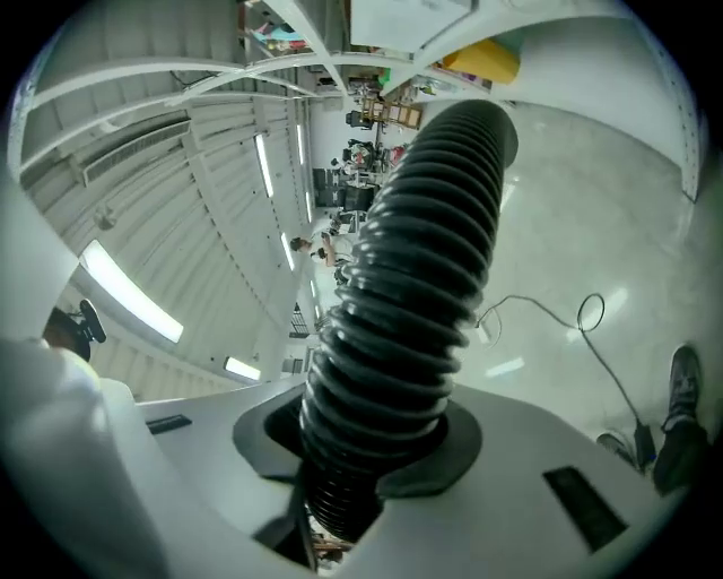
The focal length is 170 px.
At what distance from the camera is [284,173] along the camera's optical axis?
4212 mm

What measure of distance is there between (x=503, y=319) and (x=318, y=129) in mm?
7026

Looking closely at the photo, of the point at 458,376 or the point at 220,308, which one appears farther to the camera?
the point at 220,308

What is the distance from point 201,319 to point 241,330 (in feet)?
4.354

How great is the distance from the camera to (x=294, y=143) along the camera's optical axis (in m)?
4.013

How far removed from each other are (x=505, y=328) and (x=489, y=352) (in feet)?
0.526

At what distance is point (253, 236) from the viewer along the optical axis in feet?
11.426

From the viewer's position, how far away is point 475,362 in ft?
2.726

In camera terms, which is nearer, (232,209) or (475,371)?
(475,371)

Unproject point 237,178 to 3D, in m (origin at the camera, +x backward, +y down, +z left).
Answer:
(-2.433, -1.997, 2.210)

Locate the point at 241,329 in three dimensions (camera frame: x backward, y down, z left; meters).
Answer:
(-3.340, 0.962, 2.627)

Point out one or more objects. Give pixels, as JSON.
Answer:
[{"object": "hose", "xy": [417, 283]}]

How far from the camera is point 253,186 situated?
301.8 cm

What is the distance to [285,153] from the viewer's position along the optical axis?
3.928m

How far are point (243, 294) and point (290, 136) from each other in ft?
15.197

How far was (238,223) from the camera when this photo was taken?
2.833 meters

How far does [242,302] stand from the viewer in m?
3.345
